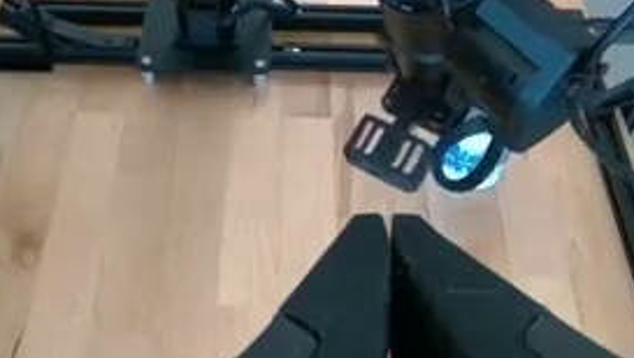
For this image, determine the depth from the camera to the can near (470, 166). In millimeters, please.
Approx. 598 mm
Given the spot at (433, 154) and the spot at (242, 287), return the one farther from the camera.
The spot at (242, 287)
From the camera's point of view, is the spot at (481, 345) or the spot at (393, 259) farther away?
The spot at (393, 259)
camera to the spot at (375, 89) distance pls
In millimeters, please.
Approx. 731 mm
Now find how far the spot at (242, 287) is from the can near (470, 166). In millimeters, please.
Approx. 203 mm
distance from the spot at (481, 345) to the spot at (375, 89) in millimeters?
Approx. 670 mm
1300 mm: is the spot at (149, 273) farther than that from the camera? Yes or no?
No
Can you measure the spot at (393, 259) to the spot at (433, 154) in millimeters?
Approx. 419 mm
